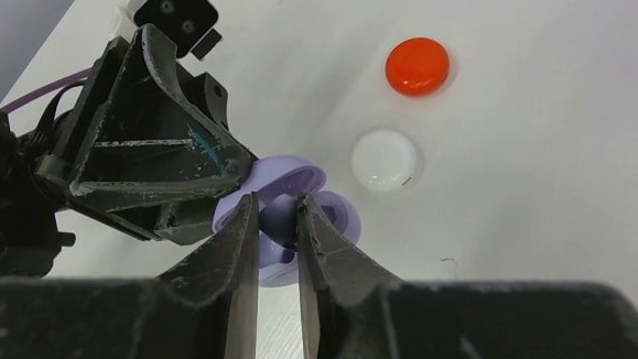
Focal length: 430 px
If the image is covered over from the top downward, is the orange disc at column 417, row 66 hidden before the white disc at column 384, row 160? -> Yes
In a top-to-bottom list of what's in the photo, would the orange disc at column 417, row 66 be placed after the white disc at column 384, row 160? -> No
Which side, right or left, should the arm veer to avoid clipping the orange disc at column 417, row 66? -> Left
